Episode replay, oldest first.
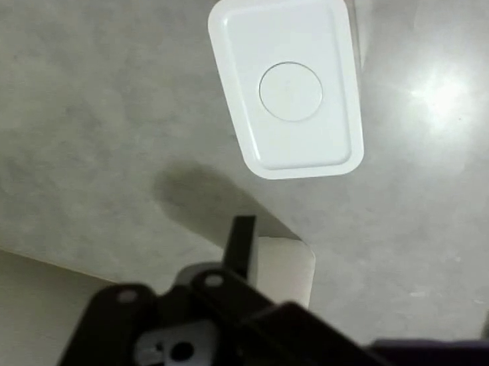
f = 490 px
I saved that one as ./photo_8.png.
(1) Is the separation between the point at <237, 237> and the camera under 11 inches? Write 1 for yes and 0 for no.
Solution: 1
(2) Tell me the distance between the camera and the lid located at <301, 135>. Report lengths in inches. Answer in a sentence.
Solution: The estimated depth of the lid located at <301, 135> from the camera is 16.0 inches.
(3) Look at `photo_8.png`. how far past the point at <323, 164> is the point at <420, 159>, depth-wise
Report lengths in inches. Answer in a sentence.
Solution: The extra depth of the point at <420, 159> over the point at <323, 164> is 6.2 inches.
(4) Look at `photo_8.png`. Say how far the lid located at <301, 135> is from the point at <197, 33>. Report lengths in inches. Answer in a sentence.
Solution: The point at <197, 33> lies at a distance from the lid located at <301, 135> of about 8.7 inches.
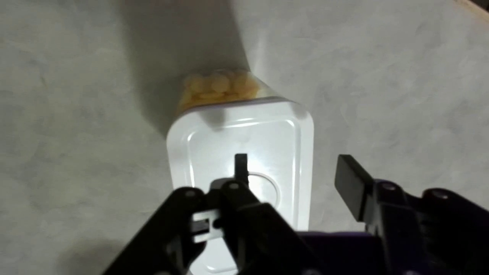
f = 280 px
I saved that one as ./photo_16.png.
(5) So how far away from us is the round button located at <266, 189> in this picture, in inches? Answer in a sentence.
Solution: The picture puts the round button located at <266, 189> at a depth of 8.5 inches.
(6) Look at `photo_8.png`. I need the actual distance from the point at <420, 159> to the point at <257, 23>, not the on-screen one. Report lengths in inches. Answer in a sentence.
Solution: Between the point at <420, 159> and the point at <257, 23>, the distance is 12.1 inches.
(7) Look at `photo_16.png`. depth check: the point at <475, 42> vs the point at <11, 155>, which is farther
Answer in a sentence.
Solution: Measured from the camera, the farther of the point at <475, 42> and the point at <11, 155> is the point at <475, 42>.
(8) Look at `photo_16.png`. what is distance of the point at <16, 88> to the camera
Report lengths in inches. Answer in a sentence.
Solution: The z-distance from the camera to the point at <16, 88> is 12.1 inches.
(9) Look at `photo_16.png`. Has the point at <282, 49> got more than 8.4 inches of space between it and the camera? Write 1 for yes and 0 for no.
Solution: 1
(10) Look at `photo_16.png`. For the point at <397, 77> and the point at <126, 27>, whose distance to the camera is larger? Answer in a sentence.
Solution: Of the point at <397, 77> and the point at <126, 27>, the one with the larger depth is the point at <397, 77>.
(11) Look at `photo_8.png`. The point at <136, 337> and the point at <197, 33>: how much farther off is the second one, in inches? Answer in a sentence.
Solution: Taking the point at <136, 337> as the reference, the point at <197, 33> is farther away by 17.9 inches.
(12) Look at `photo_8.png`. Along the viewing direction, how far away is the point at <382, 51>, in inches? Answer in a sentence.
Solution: In camera coordinates, the point at <382, 51> has a depth of 20.1 inches.
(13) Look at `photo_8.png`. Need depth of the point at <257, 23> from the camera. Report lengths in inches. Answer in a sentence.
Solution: The camera sees the point at <257, 23> at a depth of 14.2 inches.
